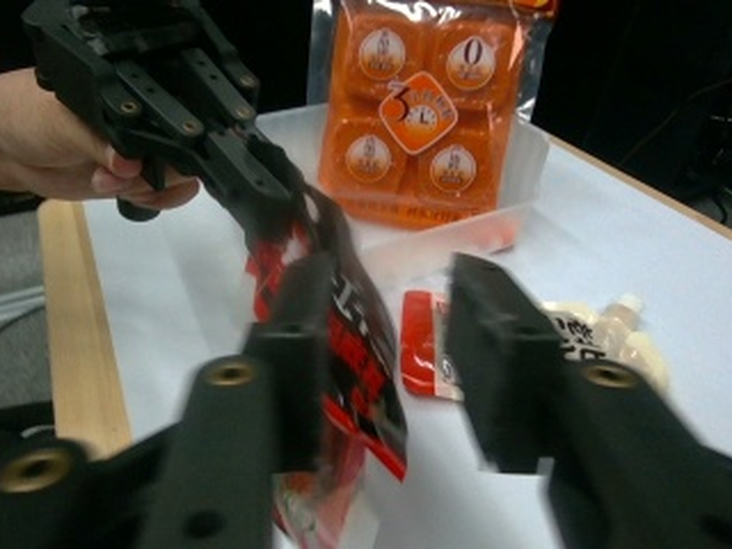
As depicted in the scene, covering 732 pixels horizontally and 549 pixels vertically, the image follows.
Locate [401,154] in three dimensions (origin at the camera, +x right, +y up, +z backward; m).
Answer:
(0.028, 0.096, -0.399)

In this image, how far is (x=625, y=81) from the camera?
1438 millimetres

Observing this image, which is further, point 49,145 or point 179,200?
point 179,200

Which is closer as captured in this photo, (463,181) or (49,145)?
(49,145)

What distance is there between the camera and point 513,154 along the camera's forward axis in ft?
1.332

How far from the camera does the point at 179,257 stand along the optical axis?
0.392 meters

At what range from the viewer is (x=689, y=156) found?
151.2 cm

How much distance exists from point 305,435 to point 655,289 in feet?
1.269

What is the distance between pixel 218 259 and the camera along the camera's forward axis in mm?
392

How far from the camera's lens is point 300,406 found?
0.079 meters

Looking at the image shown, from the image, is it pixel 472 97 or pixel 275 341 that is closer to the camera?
pixel 275 341

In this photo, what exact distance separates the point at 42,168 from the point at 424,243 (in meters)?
0.236

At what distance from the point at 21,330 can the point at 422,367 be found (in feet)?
4.078

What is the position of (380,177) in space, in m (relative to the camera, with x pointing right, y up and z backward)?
(0.012, 0.079, -0.406)

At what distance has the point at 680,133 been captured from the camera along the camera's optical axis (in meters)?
1.446

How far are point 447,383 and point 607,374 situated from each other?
0.229 meters

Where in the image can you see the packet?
[360, 353]

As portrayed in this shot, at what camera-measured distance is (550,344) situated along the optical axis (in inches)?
3.04
